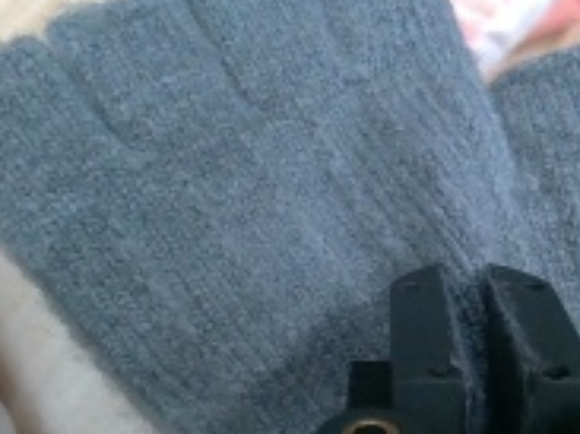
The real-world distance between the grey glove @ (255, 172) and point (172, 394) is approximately 1.5 inches.
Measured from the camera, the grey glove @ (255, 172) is 4.7 inches away.
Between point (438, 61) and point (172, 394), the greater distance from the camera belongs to point (438, 61).
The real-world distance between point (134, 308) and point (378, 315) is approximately 1.5 inches.
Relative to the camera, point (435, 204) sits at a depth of 4.7 inches.
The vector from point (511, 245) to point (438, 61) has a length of 1.5 inches.
